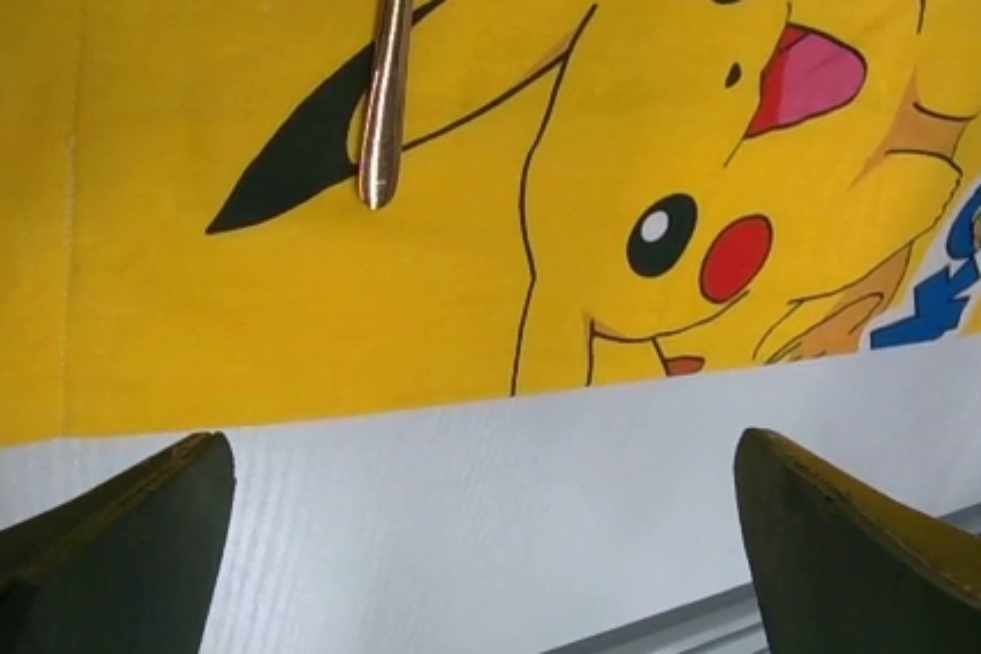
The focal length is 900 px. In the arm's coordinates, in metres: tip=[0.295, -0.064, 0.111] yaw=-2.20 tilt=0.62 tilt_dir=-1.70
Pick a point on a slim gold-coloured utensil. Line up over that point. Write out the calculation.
Slim gold-coloured utensil: at (394, 26)
Where the gripper would land: (271, 230)
Offset right in the picture ≈ 0.036 m
Offset up in the picture ≈ 0.044 m
Picture right, in the arm's axes = (cos(yaw), sin(yaw)) = (cos(-2.20), sin(-2.20)) = (-0.589, -0.808)
Picture up, in the arm's axes = (-sin(yaw), cos(yaw)) = (0.808, -0.589)
Move = offset right × picture right + offset up × picture up = 0.036 × (-0.589, -0.808) + 0.044 × (0.808, -0.589) = (0.014, -0.055) m
Target = tip + move = (0.295, -0.064) + (0.014, -0.055) = (0.309, -0.119) m
Distance to move = √(0.014² + (-0.055)²) = 0.057 m
Lined up before moving (within 0.02 m)? 0.057 ≥ 0.02, so no
